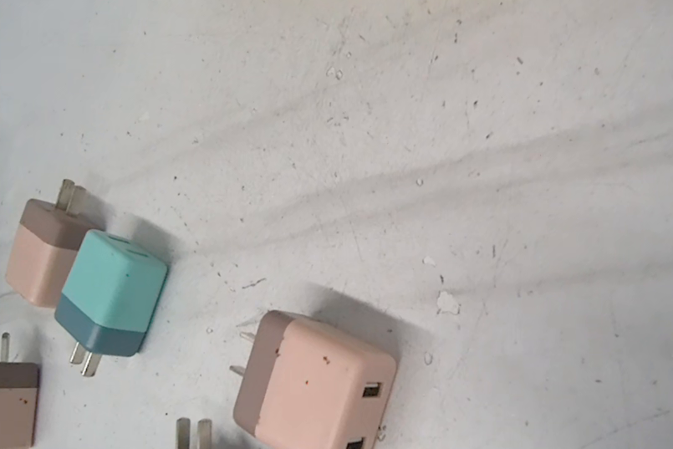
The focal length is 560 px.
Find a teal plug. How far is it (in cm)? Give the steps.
Location: (118, 278)
Edge pixels: (61, 290), (148, 324)
Apparent size = √((148 - 61)² + (324 - 290)²) = 93 px
Real size ≈ 4.4 cm
Distance from the camera = focal length × real size / apparent size = 560 × 4.4 / 93 = 26.5 cm
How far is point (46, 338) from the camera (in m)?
0.323
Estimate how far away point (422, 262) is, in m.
0.197
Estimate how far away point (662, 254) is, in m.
0.156
